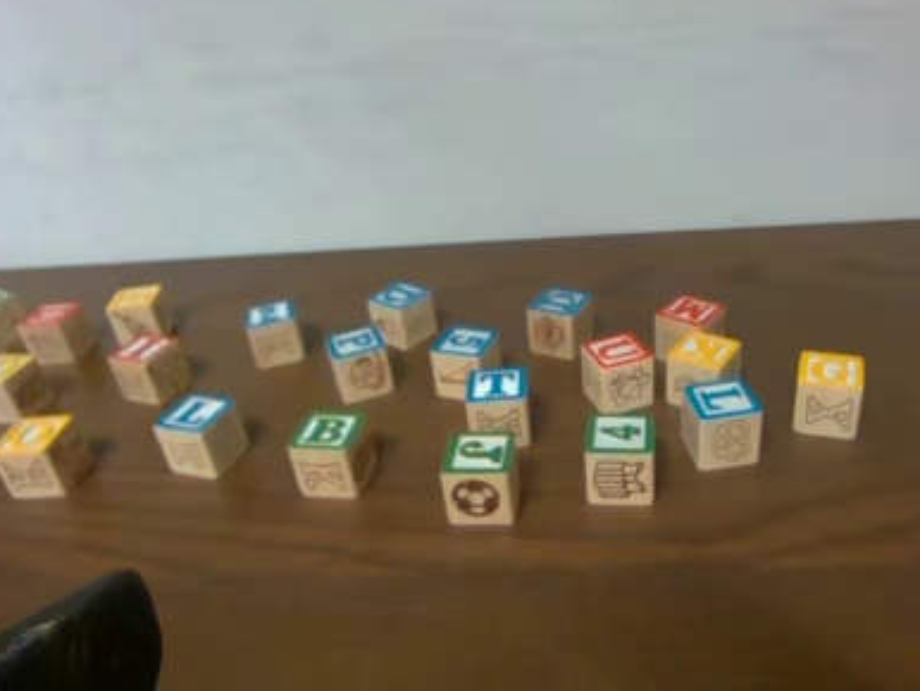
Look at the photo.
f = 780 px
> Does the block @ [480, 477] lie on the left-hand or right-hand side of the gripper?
Left.
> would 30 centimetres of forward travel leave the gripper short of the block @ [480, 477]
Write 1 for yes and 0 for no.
0
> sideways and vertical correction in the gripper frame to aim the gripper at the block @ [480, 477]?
Left: 2.4 centimetres / down: 11.7 centimetres.
